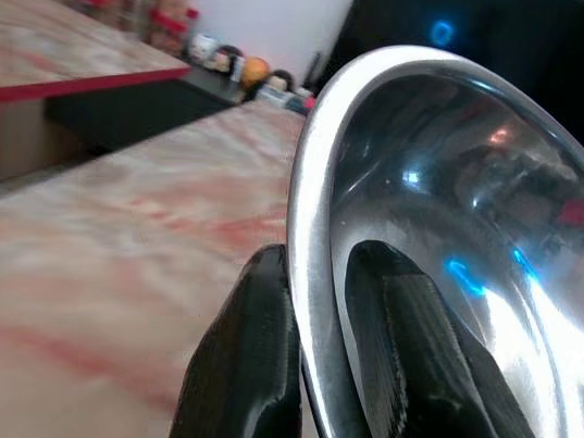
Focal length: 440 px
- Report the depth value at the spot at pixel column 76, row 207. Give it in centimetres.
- Approx. 31.6 centimetres.
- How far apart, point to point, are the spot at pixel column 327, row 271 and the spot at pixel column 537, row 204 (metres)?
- Approx. 0.129 metres.
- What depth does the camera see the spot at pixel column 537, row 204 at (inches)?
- Approx. 6.7 inches.
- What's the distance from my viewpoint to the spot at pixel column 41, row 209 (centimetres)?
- Approx. 29.8 centimetres.
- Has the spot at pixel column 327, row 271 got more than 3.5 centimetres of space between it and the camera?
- Yes.
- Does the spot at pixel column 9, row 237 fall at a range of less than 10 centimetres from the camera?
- No.
